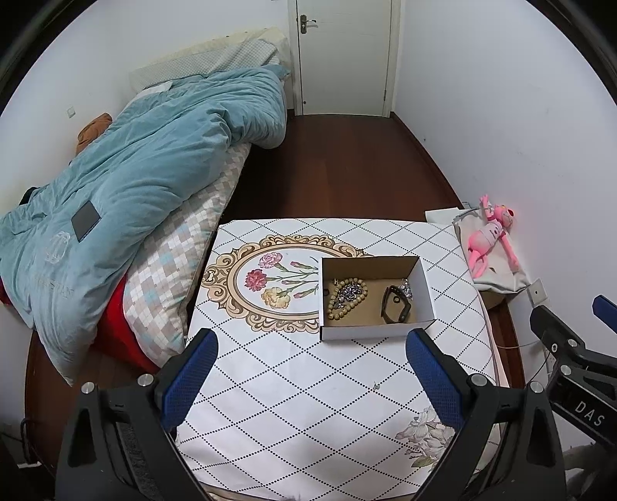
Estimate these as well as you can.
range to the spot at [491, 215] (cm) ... 72.8
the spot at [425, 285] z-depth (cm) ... 34.7
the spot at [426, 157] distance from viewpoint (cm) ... 140.4
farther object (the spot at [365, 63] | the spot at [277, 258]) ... spot at [365, 63]
